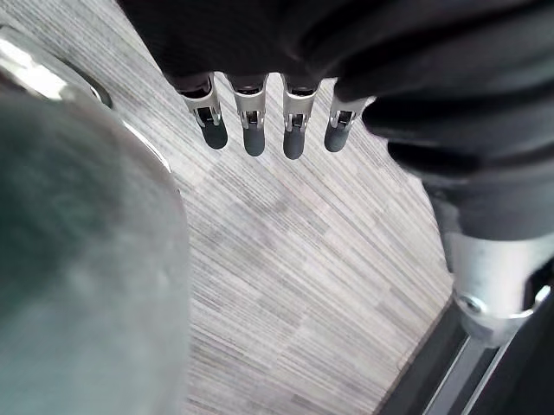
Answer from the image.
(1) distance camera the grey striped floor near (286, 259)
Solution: The camera sees the grey striped floor near (286, 259) at a depth of 67.3 cm.
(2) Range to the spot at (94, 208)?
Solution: From where the picture was taken, the spot at (94, 208) is about 14.3 cm away.
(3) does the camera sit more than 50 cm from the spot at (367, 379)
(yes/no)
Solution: yes
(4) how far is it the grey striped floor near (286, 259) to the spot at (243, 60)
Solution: The distance from the grey striped floor near (286, 259) to the spot at (243, 60) is 61.6 cm.
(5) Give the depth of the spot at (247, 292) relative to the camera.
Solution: The estimated depth of the spot at (247, 292) from the camera is 64.9 cm.
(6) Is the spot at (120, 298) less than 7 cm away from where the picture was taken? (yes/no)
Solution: no
